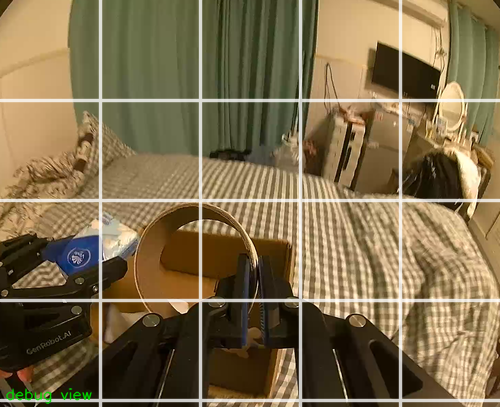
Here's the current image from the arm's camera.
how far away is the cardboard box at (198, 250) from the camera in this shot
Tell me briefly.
Maybe 0.29 m.
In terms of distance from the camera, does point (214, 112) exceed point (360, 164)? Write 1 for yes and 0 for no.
1
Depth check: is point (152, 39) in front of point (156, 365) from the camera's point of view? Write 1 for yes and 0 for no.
0
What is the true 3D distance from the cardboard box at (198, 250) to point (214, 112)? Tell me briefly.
Roughly 2.04 m.
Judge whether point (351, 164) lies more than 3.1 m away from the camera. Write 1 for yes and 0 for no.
0
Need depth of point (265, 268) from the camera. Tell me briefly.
0.11 m from the camera.
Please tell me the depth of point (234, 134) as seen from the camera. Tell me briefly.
Roughly 2.24 m from the viewpoint.
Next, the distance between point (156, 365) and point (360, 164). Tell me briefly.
Estimated: 1.89 m.
